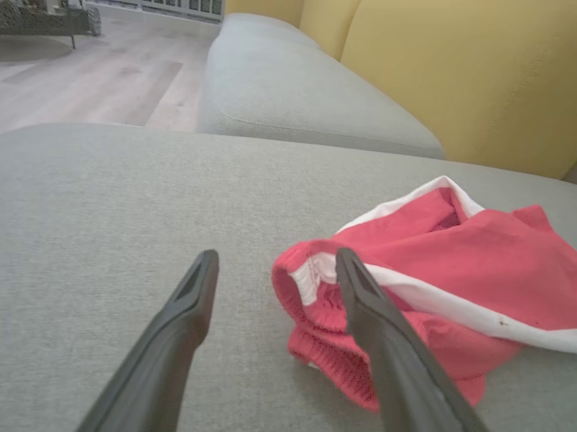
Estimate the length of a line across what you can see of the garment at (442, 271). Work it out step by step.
Actual span ≈ 16.3 cm
Edges: (416, 189), (482, 393)
Span in the image = sqrt((482 - 416)^2 + (393 - 189)^2) = 214 px
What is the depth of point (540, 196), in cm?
41.1
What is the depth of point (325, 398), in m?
0.154
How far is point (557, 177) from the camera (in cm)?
68.2
